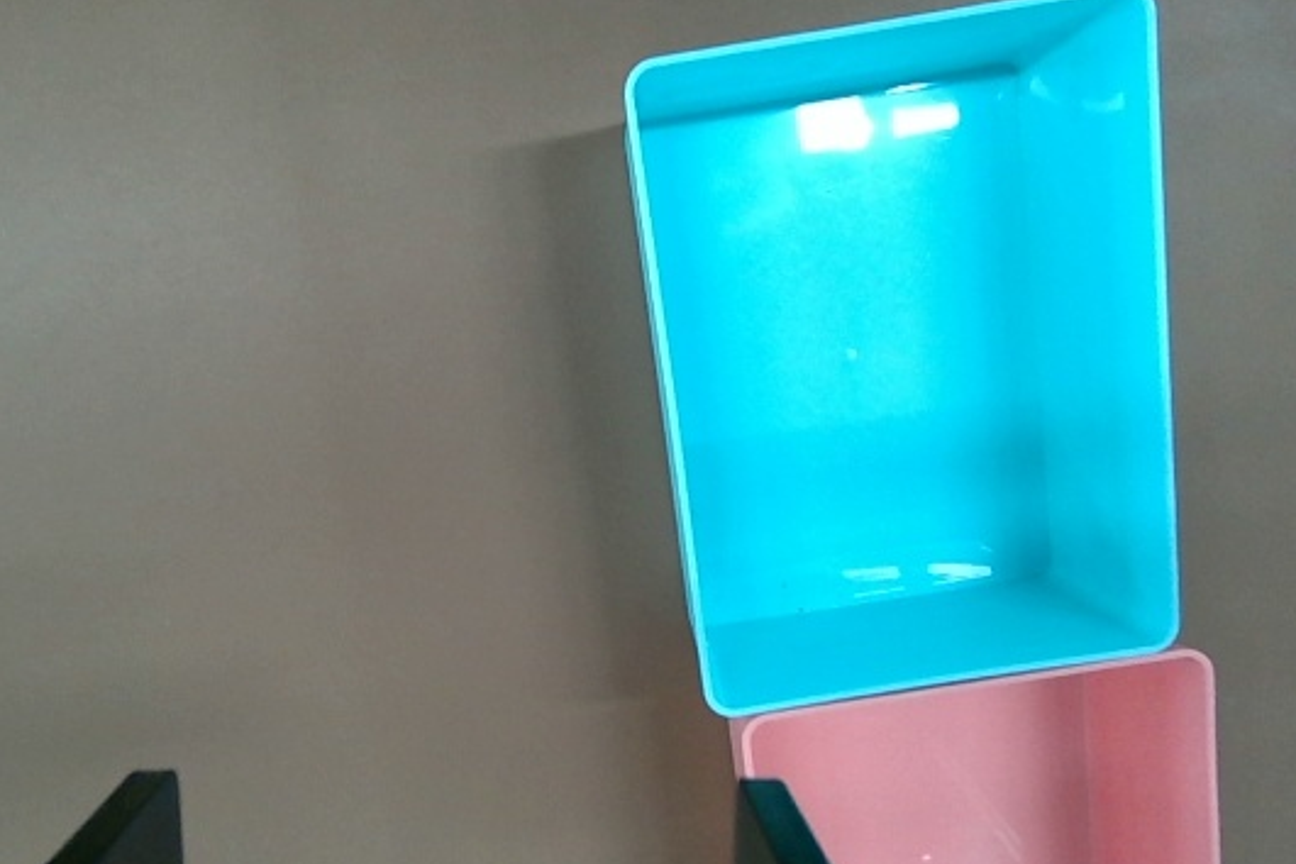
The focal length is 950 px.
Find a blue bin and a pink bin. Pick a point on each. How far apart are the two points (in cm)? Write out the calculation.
Blue bin: at (899, 218), depth ≈ 53.1 cm
Pink bin: at (1040, 806), depth ≈ 58.9 cm
Difference across the image ≈ 37.2 cm
Depth difference = 58.9 - 53.1 = 5.8 cm
Straight-line distance = sqrt(difference across the image^2 + depth difference^2) = sqrt(37.2^2 + 5.8^2) = 37.6 cm
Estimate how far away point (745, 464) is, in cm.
55.5
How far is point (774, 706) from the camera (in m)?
0.47
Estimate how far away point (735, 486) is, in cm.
55.7
